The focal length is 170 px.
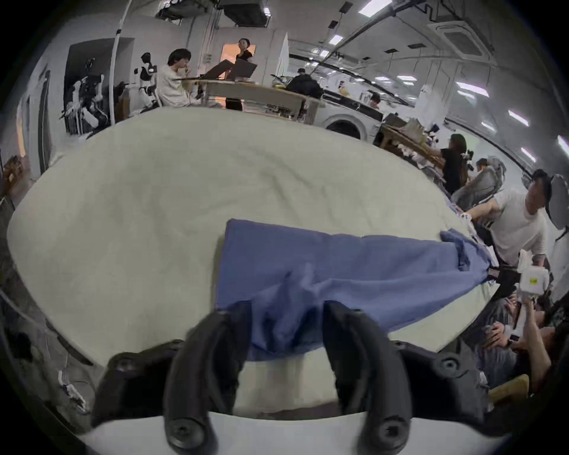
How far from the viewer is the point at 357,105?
106.1 centimetres

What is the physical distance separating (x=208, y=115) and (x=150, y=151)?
18.02 inches

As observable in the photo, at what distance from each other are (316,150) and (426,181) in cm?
85.5

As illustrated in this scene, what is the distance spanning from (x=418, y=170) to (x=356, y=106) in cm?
71.7

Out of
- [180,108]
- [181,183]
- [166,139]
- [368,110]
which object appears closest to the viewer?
[181,183]

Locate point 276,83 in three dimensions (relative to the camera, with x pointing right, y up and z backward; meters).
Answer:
(-0.074, 1.230, -1.093)

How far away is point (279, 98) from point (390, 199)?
1.07 m

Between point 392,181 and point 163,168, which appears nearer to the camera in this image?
point 163,168

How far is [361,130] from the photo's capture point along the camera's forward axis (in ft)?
3.98

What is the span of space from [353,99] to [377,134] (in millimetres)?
427

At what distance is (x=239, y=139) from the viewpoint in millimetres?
384

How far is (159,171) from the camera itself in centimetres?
22.1

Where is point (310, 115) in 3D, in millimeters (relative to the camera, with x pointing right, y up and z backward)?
(207, 913, -1171)

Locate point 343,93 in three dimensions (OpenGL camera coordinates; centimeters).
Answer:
(48.2, 111.4, -105.1)

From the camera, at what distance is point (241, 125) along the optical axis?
1.650 ft

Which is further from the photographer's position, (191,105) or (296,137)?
(191,105)

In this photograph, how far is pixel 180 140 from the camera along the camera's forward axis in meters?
0.32

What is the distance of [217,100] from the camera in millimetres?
1103

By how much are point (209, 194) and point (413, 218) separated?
416mm

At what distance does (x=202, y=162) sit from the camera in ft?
0.86

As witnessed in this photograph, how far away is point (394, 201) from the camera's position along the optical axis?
0.35 m

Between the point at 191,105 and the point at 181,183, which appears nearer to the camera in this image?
the point at 181,183

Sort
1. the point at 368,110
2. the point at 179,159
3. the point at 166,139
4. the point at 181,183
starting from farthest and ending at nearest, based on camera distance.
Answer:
the point at 368,110
the point at 166,139
the point at 179,159
the point at 181,183
